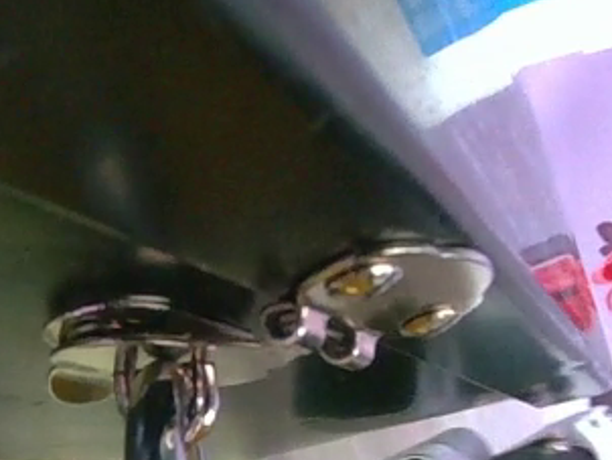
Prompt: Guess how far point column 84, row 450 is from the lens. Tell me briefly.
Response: The depth is 12.9 cm.

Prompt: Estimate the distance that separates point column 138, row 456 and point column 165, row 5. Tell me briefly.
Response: Around 3.8 cm.

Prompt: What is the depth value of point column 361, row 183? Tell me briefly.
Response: It's roughly 5.7 cm from the lens.

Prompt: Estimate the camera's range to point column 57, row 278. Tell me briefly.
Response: Point column 57, row 278 sits about 6.1 cm away.

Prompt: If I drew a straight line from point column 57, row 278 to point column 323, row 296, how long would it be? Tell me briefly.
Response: I'd say 2.2 cm.

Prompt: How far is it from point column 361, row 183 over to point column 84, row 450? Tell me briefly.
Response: 9.2 cm or so.

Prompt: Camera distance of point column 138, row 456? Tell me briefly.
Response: Roughly 6.2 cm.

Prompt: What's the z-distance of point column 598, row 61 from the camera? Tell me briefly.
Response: 70.8 cm from the camera.

